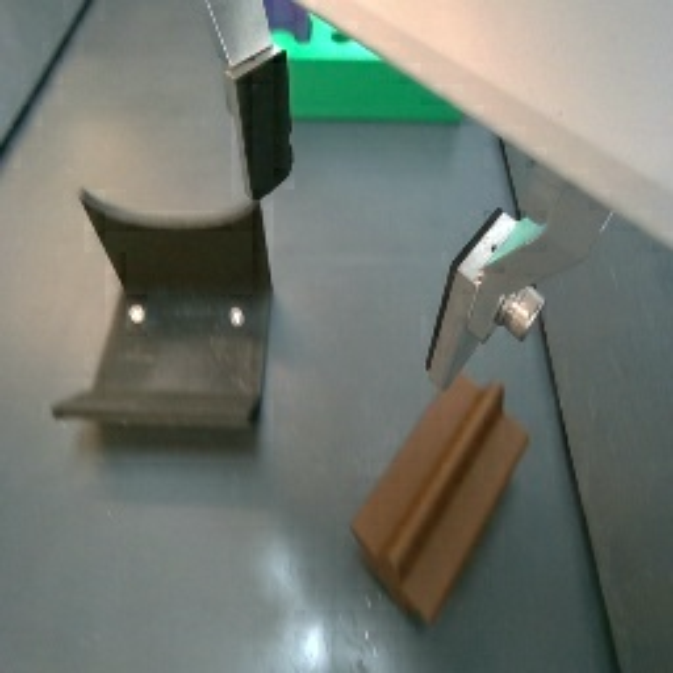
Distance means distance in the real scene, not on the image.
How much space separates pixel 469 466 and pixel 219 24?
196mm

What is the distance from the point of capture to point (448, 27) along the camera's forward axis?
7.2 cm

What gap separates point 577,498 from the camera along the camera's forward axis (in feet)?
0.84

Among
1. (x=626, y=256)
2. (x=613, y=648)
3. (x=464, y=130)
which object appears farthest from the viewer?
(x=464, y=130)

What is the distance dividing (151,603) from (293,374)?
0.14 meters

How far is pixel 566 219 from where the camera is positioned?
8.7 centimetres

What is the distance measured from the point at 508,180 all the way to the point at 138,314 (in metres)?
0.33

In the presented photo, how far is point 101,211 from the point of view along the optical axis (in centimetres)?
27.5

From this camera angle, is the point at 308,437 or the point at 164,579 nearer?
the point at 164,579

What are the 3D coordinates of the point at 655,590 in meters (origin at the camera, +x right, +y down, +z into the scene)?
(0.168, 0.098, 0.209)

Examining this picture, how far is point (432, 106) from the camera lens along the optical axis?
41.1 cm

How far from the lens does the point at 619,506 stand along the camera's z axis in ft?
0.76

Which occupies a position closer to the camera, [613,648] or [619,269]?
[613,648]

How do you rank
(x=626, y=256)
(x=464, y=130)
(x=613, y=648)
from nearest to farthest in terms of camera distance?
(x=613, y=648), (x=626, y=256), (x=464, y=130)

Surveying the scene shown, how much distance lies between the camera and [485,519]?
0.22 m

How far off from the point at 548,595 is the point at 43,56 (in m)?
0.61

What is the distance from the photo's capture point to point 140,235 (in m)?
0.29

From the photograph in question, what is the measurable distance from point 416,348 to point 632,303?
13.8cm

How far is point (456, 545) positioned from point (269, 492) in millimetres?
115

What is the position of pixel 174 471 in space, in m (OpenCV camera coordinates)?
(-0.101, 0.066, 0.267)

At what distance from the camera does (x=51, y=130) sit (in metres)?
0.42

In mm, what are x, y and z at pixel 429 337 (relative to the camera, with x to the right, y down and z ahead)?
(76, 1, 309)

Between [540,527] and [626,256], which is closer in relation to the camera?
[540,527]
